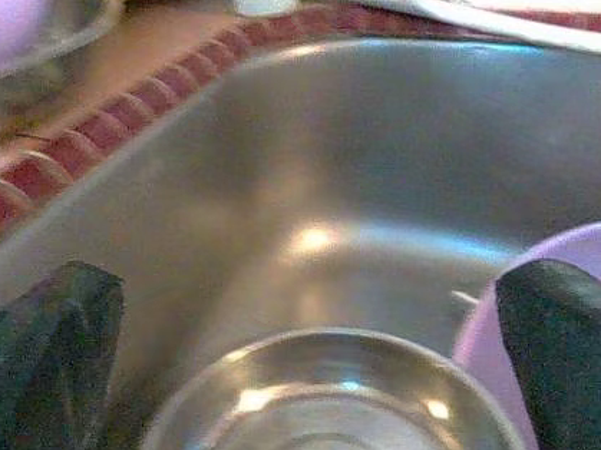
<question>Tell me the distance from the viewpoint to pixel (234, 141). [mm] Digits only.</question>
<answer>312</answer>
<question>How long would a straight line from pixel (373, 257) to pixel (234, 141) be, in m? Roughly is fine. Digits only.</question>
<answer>0.11</answer>
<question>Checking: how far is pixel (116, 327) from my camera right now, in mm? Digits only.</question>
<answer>92</answer>
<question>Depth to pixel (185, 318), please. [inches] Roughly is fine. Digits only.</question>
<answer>12</answer>
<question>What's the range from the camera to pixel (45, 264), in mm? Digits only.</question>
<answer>202</answer>
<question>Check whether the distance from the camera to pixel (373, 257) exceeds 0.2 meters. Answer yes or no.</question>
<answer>yes</answer>
